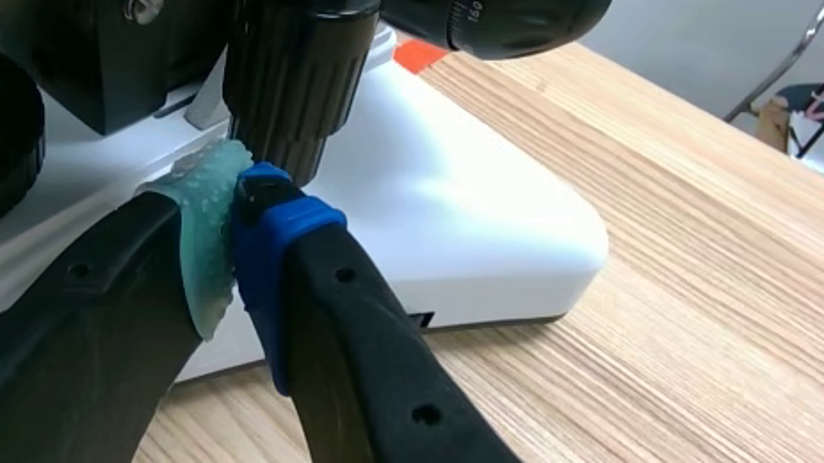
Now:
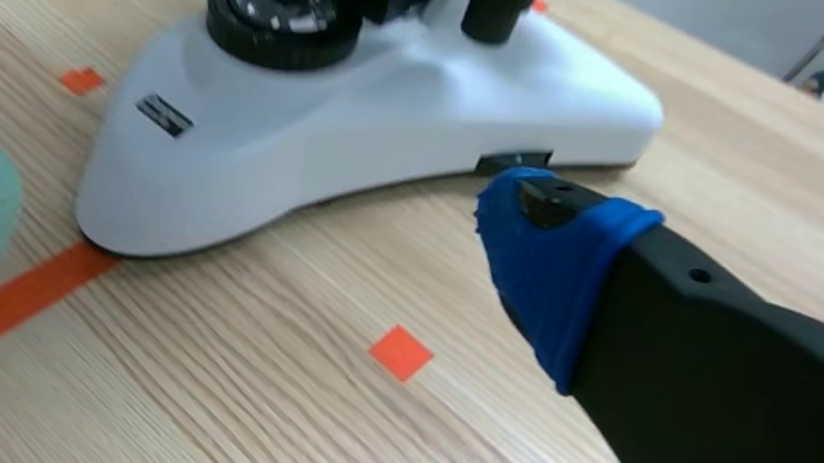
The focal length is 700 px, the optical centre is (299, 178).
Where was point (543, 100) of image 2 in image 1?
[411, 241]
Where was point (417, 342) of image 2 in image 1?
out of view
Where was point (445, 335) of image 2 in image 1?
out of view
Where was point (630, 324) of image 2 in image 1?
on the gripper
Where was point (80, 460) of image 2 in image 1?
out of view
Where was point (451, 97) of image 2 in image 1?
hidden
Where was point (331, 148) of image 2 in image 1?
out of view
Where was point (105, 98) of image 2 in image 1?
out of view
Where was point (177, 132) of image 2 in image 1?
out of view
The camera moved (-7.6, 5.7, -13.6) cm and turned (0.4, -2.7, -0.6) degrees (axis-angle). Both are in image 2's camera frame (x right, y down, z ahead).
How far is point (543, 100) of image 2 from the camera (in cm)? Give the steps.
Match in image 1: (411, 241)
Lens distortion: small
With the camera's turn undone = (411, 241) rotated by (-0.4, 2.7, 0.6) degrees = (444, 248)
Shift in y = 248 - 100 = 148 px
Pixels from centre = 248 - 178 = 70 px
Depth = (focal length · move down - pixels from centre · move ahead) / shift = (700 · 5.7 - 70 · (-13.6)) / 148 = (3990 - (-952)) / 148 = 4942 / 148 = 33.4 cm
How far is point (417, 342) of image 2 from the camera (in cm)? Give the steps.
Match in image 1: out of view, so can't triangulate
Depth ≈ 28.1 cm
